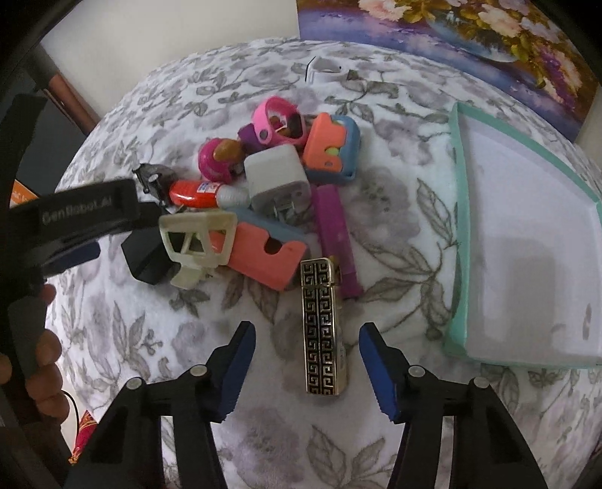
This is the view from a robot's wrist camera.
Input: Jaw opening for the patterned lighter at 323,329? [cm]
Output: 2.1
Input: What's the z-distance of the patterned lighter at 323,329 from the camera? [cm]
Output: 12.3
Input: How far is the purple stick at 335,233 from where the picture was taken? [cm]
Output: 15.0
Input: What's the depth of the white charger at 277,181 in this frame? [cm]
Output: 14.6
